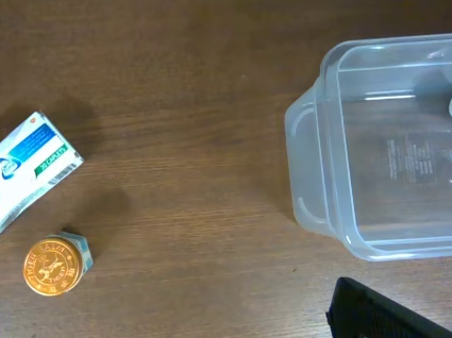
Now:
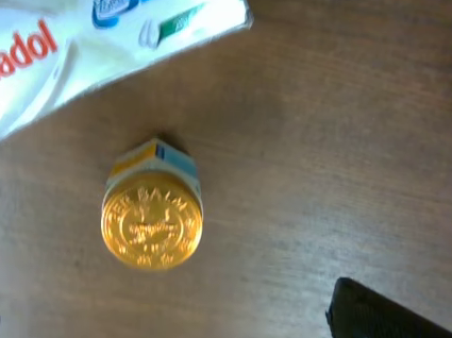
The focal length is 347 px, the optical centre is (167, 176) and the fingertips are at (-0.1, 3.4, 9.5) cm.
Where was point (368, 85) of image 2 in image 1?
[165, 166]
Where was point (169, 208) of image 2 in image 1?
[56, 252]
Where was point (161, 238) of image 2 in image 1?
[57, 272]
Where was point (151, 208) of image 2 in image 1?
[47, 256]
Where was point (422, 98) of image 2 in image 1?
[197, 163]
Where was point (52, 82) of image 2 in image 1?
out of view
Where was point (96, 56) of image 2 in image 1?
[8, 192]
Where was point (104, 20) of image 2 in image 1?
[8, 175]
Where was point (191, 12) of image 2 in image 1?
[47, 160]
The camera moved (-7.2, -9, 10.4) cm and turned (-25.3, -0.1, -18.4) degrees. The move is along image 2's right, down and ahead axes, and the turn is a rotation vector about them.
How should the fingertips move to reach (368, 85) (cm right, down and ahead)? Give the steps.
Same point in image 1: (165, 166)
Lens distortion: small
Corrected for the turn = (165, 166) rotated by (25.3, 0.1, 18.4) degrees = (196, 3)
Disparity in x = 196 − 368 = -172 px
Pixels from centre = 196 − 167 = 29 px
Depth = (focal length × move right − pixels from centre × move ahead) ÷ disparity = (347 × (-7.2) − 29 × 10.4) ÷ (-172) = (-2498.4 − 301.6) ÷ (-172) = -2800 ÷ (-172) = 16.3 cm
Right of the camera ≈ 9.6 cm
Down from the camera ≈ -4.3 cm
Offset = (right, down, depth) − fingertips = (9.6, -4.3, 16.3) − (-0.1, 3.4, 9.5) = (9.7, -7.7, 6.8) cm
Would the fingertips close on that exact spot? no
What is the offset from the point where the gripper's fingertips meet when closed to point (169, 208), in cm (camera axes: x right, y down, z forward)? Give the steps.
Same point in image 1: (56, 252)
Lens distortion: small
Corrected for the turn = (56, 252) rotated by (25.3, 0.1, 18.4) degrees = (60, 58)
Disparity in y = 58 − 208 = -150 px
Pixels from centre = 58 − 176 = -118 px
Depth = (focal length × move down − pixels from centre × move ahead) ÷ disparity = (347 × (-9) − (-118) × 10.4) ÷ (-150) = (-3123 − (-1227.2)) ÷ (-150) = -1895.8 ÷ (-150) = 12.6 cm
Right of the camera = (x − centre x) × depth ÷ focal length = (169 − 167) × 12.6 ÷ 347 = 0.1 cm
Down from the camera = (y − centre y) × depth ÷ focal length = (208 − 176) × 12.6 ÷ 347 = 1.2 cm
Offset = (right, down, depth) − fingertips = (0.1, 1.2, 12.6) − (-0.1, 3.4, 9.5) = (0.2, -2.2, 3.1) cm
Would the fingertips close on that exact spot? no
